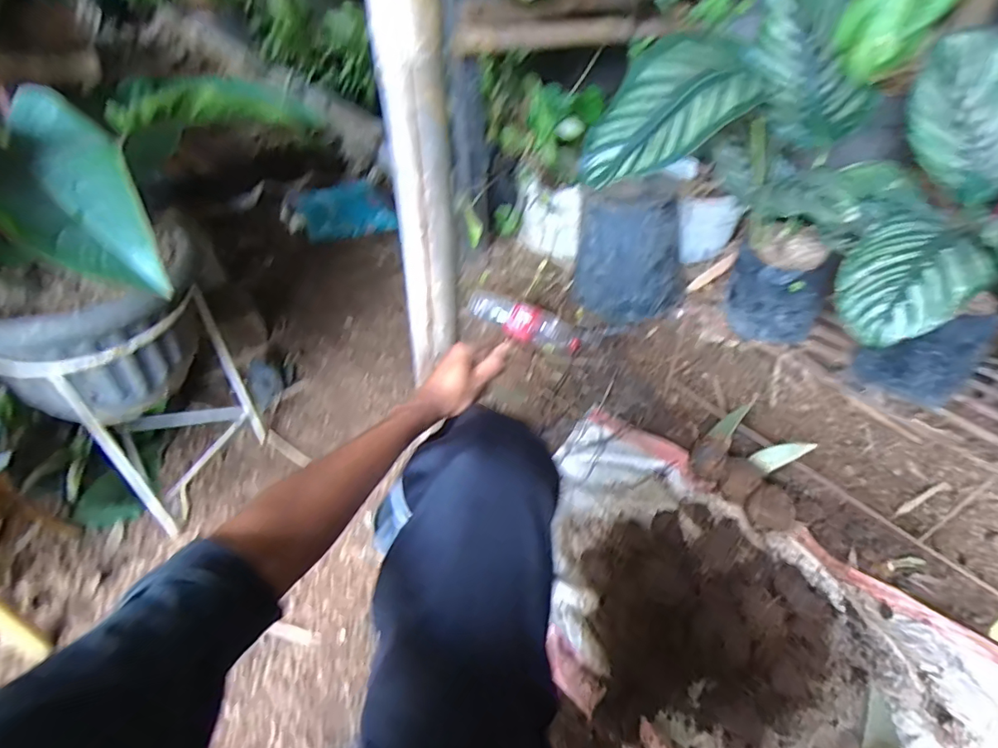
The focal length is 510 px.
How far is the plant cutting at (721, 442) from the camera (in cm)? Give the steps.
Opposite edges: (754, 394), (710, 481)
Physical span ≈ 19.5 cm
Apparent span = √((754 - 710)² + (481 - 394)²) = 97 px
Depth = focal length × physical span / apparent span = 510 × 19.5 / 97 = 102.5 cm
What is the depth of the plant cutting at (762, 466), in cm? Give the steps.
Opposite edges: (730, 500), (806, 442)
Physical span ≈ 18.1 cm
Apparent span = √((806 - 730)² + (500 - 442)²) = 96 px
Depth = focal length × physical span / apparent span = 510 × 18.1 / 96 = 96.2 cm
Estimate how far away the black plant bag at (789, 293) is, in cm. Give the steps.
Opposite edges: (728, 279), (830, 292)
Physical span ≈ 17.3 cm
Apparent span = √((830 - 728)² + (292 - 279)²) = 103 px
Depth = focal length × physical span / apparent span = 510 × 17.3 / 103 = 85.7 cm
